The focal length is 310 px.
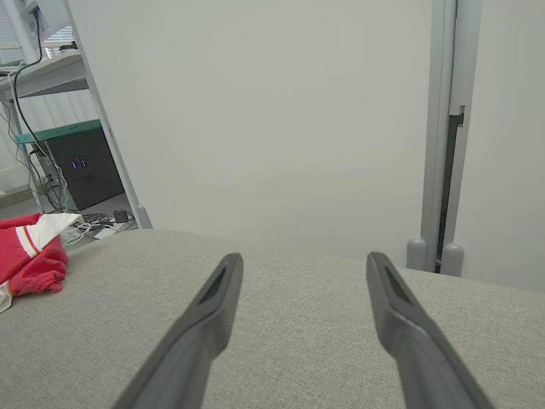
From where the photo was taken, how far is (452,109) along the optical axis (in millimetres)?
525

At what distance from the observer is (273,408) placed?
193mm

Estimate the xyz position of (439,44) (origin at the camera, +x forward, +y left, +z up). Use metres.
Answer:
(0.507, -0.278, 0.267)

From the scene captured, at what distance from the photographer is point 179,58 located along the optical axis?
2.691ft

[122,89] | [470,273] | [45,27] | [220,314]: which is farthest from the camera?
[45,27]

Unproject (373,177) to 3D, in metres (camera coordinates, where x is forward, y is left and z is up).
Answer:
(0.642, -0.214, 0.058)

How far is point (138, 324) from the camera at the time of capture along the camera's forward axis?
307 mm

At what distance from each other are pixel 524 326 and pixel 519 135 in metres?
0.381

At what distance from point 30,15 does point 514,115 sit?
6.042 feet

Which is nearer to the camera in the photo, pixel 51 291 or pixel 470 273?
pixel 51 291

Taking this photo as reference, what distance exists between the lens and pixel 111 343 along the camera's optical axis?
287mm

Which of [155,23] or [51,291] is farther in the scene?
[155,23]

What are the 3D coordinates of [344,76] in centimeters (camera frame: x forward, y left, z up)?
(61.0, -14.1, 24.9)

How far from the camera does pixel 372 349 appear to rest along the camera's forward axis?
22.7 centimetres

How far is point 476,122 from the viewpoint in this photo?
19.91 inches

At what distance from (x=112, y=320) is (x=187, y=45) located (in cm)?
69.2

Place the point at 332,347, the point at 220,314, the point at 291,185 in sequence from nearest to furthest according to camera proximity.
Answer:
the point at 220,314 → the point at 332,347 → the point at 291,185

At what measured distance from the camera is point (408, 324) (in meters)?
0.074

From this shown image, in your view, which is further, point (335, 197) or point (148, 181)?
point (148, 181)

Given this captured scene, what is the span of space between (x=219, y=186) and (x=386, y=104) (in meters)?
0.510

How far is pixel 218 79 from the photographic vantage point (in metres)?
0.778

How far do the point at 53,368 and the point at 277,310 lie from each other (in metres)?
0.206

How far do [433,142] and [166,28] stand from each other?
0.688 m
